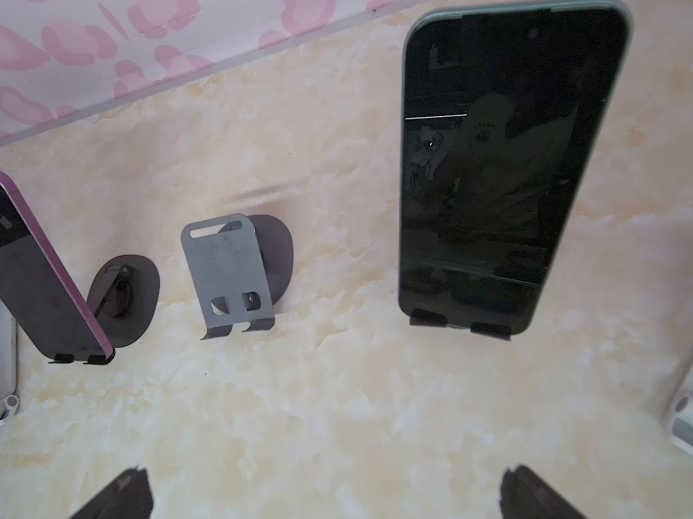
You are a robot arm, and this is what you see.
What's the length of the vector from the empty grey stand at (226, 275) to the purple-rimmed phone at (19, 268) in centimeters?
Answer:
~14.0 cm
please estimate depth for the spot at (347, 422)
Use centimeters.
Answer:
~25.0 cm
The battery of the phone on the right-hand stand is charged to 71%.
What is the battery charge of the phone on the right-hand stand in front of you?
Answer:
The battery of that phone is charged to 71%.
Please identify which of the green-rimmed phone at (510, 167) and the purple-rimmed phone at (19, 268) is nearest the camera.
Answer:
The green-rimmed phone
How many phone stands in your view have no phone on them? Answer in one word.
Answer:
One
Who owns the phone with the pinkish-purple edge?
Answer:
I can't tell who owns that phone from the photo.
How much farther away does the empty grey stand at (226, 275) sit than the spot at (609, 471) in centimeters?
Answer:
~5.9 cm
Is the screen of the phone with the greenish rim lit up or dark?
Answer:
The screen of that phone is dark.
